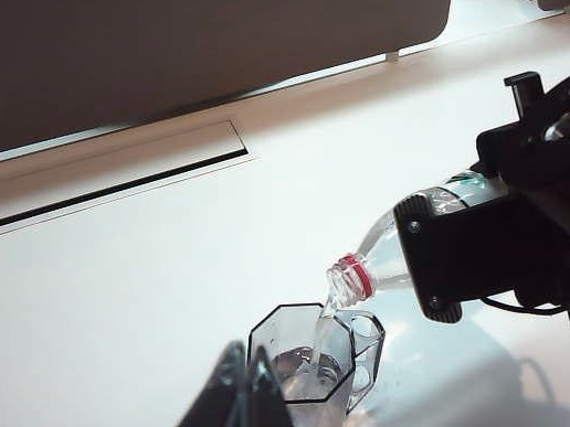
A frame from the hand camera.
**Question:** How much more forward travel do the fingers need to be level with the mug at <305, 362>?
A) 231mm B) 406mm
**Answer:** A)

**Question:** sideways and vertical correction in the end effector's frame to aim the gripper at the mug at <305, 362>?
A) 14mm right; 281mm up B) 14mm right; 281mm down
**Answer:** B)

